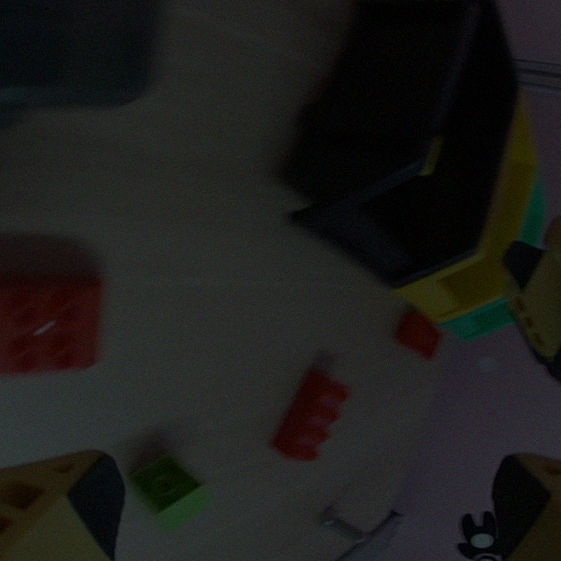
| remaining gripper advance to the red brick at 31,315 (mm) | 46 |
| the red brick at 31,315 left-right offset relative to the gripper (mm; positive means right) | -92 |
